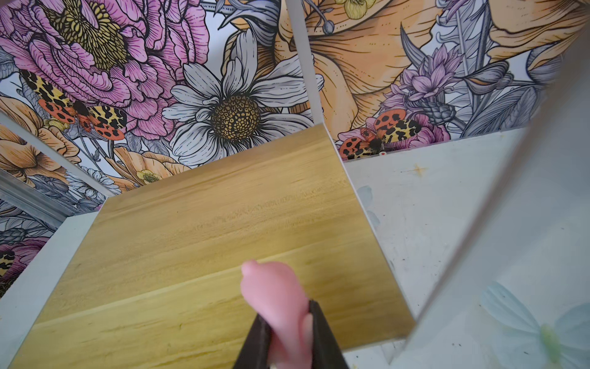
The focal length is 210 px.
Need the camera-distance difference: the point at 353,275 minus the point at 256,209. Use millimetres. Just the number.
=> -56
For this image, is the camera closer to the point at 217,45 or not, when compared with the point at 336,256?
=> No.
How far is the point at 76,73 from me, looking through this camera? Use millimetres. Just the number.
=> 340
